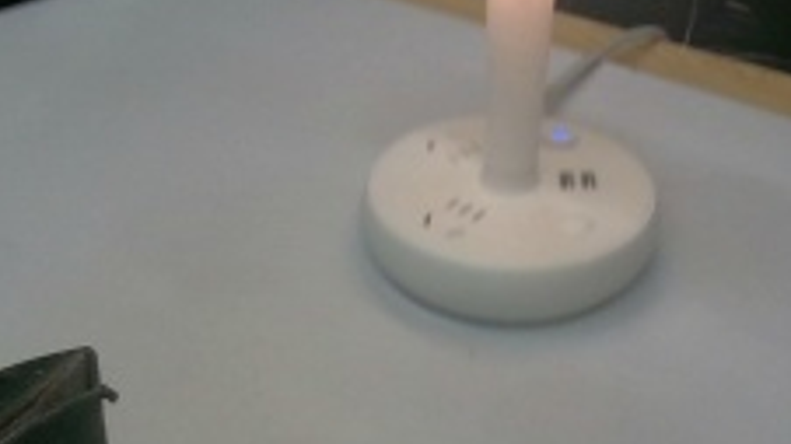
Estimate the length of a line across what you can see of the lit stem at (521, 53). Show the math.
Real span ~ 1.9 cm
Endpoints: (493, 53), (549, 54)
Span in pixels = sqrt((549 - 493)**2 + (54 - 53)**2) = 56 px
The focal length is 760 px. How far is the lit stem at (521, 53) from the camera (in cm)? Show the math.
Depth = focal length * real span / span in pixels = 760 * 1.9 / 56 = 25.8 cm
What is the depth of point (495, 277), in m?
0.27
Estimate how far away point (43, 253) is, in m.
0.33
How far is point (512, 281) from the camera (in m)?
0.27
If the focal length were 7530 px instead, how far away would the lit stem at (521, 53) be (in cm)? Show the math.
Depth = focal length * real span / span in pixels = 7530 * 1.9 / 56 = 255.5 cm
